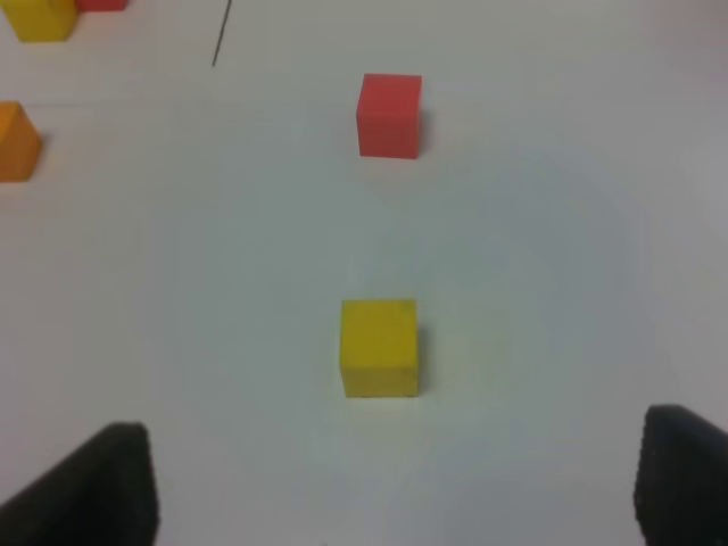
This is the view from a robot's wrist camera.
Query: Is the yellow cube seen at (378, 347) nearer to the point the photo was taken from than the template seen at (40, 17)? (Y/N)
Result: Y.
